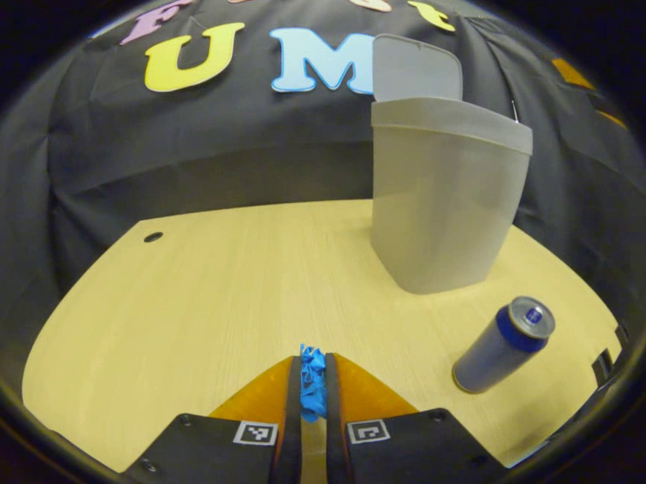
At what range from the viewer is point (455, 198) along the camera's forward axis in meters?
0.26

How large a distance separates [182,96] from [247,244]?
560 millimetres

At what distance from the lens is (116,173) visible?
53.8 cm

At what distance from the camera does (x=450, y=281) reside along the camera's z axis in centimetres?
33.7

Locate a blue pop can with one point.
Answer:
[503,344]

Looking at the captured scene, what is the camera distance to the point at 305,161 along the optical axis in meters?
0.68

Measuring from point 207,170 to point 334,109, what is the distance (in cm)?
43.5

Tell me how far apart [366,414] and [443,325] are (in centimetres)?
27.7

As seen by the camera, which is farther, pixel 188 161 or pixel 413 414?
pixel 188 161

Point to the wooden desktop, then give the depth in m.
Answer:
(221, 294), 0.348 m

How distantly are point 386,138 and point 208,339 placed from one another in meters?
0.42

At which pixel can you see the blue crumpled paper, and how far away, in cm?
[312,382], 10.7 cm

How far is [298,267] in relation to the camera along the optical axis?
0.42 m

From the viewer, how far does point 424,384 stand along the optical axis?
20.6cm

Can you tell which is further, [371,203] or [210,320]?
[371,203]

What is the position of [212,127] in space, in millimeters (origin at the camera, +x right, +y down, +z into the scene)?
(-312, -388, 563)

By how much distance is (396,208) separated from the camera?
0.35m

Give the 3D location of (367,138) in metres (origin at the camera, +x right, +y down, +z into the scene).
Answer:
(0.142, -0.367, 0.670)

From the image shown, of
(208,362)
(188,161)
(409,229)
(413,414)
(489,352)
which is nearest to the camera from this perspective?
(413,414)

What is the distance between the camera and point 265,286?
370 millimetres

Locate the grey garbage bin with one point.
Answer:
(444, 198)
